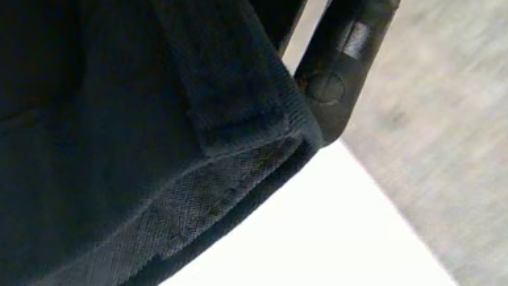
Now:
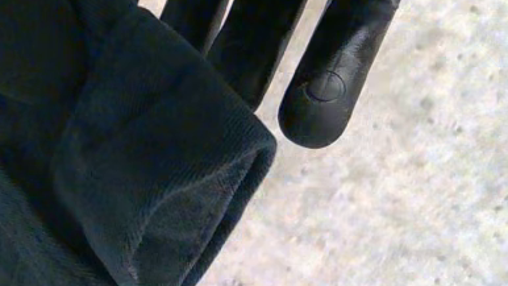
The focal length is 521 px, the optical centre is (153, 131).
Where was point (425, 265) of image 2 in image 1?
out of view
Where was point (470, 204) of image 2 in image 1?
out of view
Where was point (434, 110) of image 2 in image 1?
out of view
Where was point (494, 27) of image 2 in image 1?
out of view
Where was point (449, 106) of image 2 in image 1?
out of view
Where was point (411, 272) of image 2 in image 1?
out of view
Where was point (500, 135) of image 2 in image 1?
out of view
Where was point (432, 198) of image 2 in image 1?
out of view
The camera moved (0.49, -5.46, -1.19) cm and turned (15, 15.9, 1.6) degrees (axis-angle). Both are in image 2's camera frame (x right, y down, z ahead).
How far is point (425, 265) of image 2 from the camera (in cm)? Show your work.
Match in image 1: out of view, so can't triangulate
Estimated depth ≈ 60.9 cm
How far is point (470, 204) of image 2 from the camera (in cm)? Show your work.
Match in image 1: out of view, so can't triangulate
Estimated depth ≈ 59.3 cm
